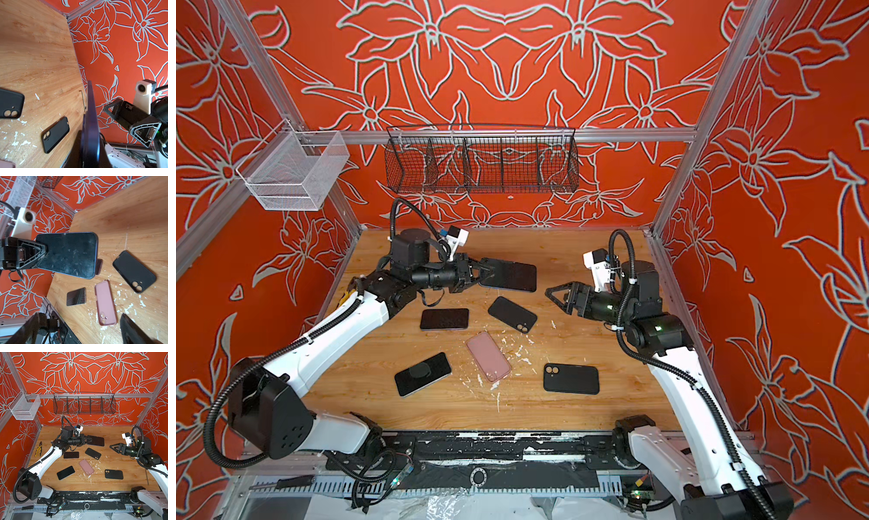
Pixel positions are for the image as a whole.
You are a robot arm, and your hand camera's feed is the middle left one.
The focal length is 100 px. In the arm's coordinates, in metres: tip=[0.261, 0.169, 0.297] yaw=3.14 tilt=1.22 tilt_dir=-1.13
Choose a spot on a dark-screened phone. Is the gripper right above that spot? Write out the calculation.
Dark-screened phone: at (68, 254)
Spot straight below the gripper: (163, 323)
Error right in the image ~ -0.043 m
Error up in the image ~ 0.100 m
Image right, in the arm's axes = (cos(yaw), sin(yaw)) = (cos(3.14), sin(3.14)) = (-1.000, 0.002)
Image up, in the arm's axes = (-sin(yaw), cos(yaw)) = (-0.002, -1.000)
Move = error right * image right + error up * image up = -0.043 * (-1.000, 0.002) + 0.100 * (-0.002, -1.000) = (0.043, -0.100) m
Target = tip + move = (0.261, 0.169) + (0.043, -0.100) = (0.304, 0.069) m
Length of the move = sqrt(0.043**2 + (-0.100)**2) = 0.109 m
Lined up (within 0.02 m)? 0.109 >= 0.02, so no
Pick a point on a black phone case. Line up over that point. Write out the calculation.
Black phone case: at (134, 271)
Spot straight below the gripper: (163, 323)
Error right in the image ~ -0.029 m
Error up in the image ~ 0.147 m
Image right, in the arm's axes = (cos(yaw), sin(yaw)) = (cos(3.14), sin(3.14)) = (-1.000, 0.002)
Image up, in the arm's axes = (-sin(yaw), cos(yaw)) = (-0.002, -1.000)
Move = error right * image right + error up * image up = -0.029 * (-1.000, 0.002) + 0.147 * (-0.002, -1.000) = (0.029, -0.147) m
Target = tip + move = (0.261, 0.169) + (0.029, -0.147) = (0.290, 0.022) m
Length of the move = sqrt(0.029**2 + (-0.147)**2) = 0.150 m
Lined up already (within 0.02 m)? 0.150 >= 0.02, so no
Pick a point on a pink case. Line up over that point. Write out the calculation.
Pink case: at (105, 302)
Spot straight below the gripper: (163, 323)
Error right in the image ~ -0.161 m
Error up in the image ~ 0.072 m
Image right, in the arm's axes = (cos(yaw), sin(yaw)) = (cos(3.14), sin(3.14)) = (-1.000, 0.002)
Image up, in the arm's axes = (-sin(yaw), cos(yaw)) = (-0.002, -1.000)
Move = error right * image right + error up * image up = -0.161 * (-1.000, 0.002) + 0.072 * (-0.002, -1.000) = (0.161, -0.072) m
Target = tip + move = (0.261, 0.169) + (0.161, -0.072) = (0.422, 0.097) m
Length of the move = sqrt(0.161**2 + (-0.072)**2) = 0.176 m
Lined up already (within 0.02 m)? 0.176 >= 0.02, so no
